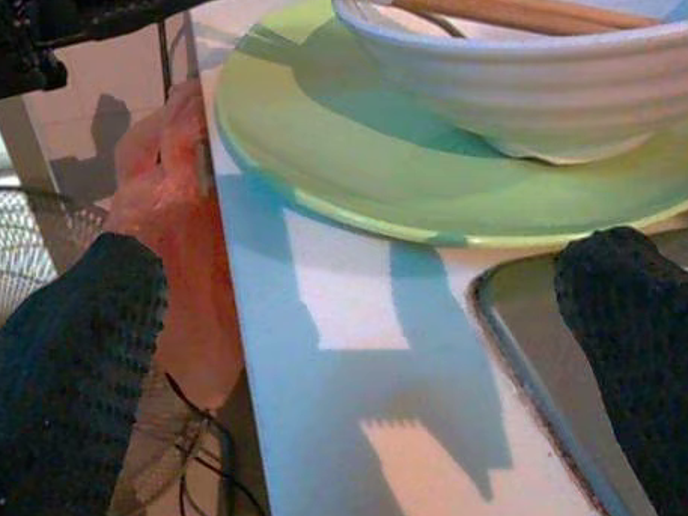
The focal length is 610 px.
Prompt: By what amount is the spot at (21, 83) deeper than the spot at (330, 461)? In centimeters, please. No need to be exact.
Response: around 5 centimeters

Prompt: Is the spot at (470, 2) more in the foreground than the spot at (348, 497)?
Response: no

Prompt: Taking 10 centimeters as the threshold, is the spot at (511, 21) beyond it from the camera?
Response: yes

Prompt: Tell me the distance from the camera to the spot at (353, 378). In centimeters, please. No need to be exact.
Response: around 16 centimeters

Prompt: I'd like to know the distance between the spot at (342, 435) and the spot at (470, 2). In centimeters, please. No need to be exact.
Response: around 14 centimeters

